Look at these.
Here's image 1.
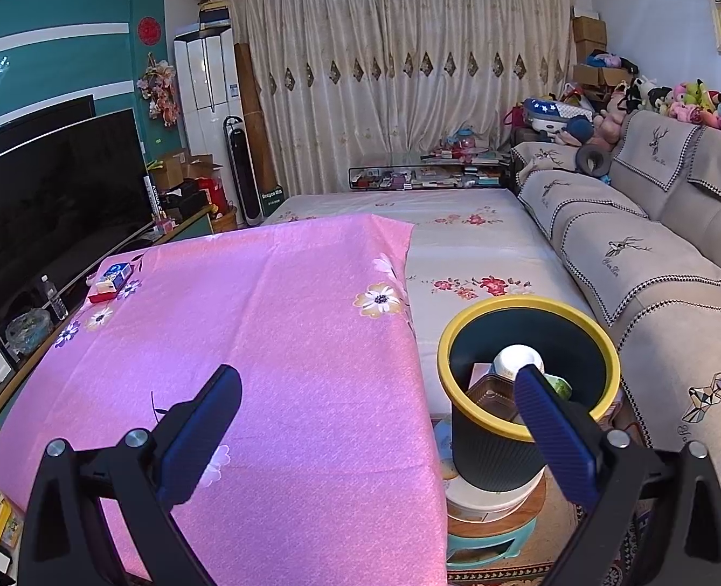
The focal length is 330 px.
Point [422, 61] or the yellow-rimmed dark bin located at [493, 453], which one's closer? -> the yellow-rimmed dark bin located at [493, 453]
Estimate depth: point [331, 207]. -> approximately 227 centimetres
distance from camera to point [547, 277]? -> approximately 125 centimetres
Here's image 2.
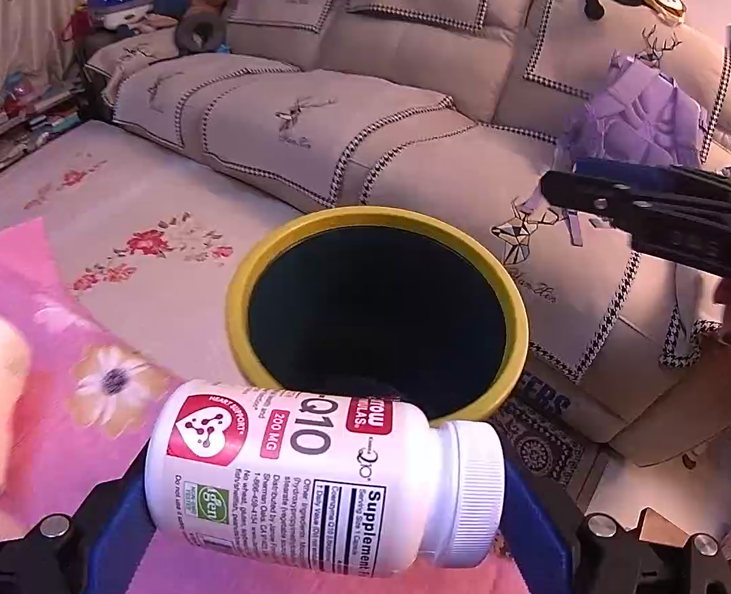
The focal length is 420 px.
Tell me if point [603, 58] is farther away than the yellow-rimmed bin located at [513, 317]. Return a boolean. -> true
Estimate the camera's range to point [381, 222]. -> approximately 41 centimetres
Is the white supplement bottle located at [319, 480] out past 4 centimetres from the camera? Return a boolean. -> true
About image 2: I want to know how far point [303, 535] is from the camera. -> approximately 8 centimetres
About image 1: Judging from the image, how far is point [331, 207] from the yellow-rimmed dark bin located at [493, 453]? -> approximately 212 centimetres
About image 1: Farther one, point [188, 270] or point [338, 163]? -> point [338, 163]
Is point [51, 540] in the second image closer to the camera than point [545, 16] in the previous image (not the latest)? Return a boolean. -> true
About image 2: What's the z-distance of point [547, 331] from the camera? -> approximately 78 centimetres
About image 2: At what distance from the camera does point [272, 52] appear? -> approximately 156 centimetres
